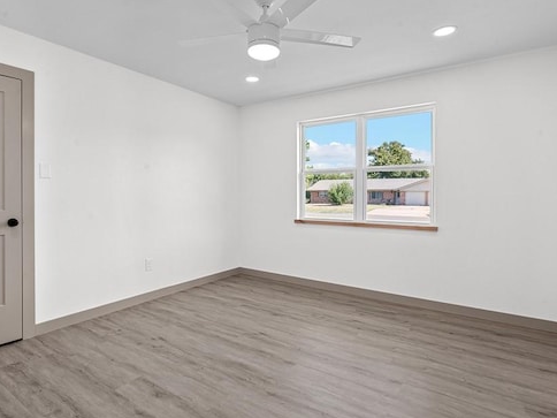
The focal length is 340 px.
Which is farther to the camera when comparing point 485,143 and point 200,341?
point 485,143

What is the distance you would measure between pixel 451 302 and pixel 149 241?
343 cm

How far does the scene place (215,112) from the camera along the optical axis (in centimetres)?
497

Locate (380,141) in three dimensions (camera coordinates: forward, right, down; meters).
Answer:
(4.33, 1.24, -0.85)

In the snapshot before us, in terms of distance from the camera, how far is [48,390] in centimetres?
213

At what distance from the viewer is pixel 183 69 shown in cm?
371

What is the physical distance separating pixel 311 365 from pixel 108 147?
287cm

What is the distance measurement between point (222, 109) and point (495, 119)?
3.42 meters

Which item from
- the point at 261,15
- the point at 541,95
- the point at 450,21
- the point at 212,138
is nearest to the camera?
the point at 261,15

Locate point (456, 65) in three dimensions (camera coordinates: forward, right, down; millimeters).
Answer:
(3731, 1862, -1523)

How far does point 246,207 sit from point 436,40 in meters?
3.30

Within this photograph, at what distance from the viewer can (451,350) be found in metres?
2.92

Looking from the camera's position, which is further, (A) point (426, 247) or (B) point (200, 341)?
(A) point (426, 247)

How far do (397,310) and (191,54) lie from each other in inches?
135

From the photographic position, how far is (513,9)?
2.62m

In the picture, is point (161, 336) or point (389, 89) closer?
point (161, 336)

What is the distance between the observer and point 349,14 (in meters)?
2.61

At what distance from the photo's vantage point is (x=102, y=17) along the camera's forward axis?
2.56 m

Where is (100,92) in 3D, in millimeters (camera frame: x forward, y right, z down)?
(3407, -1848, -1206)

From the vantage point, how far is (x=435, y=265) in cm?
393

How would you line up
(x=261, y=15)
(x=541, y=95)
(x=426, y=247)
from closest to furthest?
(x=261, y=15) < (x=541, y=95) < (x=426, y=247)

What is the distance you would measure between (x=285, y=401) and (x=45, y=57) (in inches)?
135

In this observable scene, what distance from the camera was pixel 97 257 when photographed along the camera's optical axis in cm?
344
